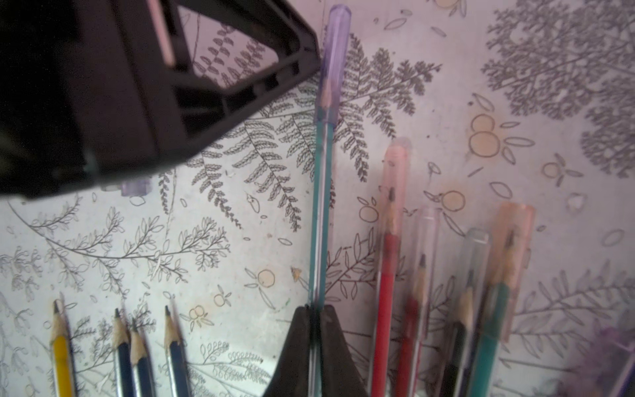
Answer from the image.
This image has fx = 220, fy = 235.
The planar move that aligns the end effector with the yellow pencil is 0.14 m to the left and 0.05 m down.
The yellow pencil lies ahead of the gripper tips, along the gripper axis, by 0.01 m.
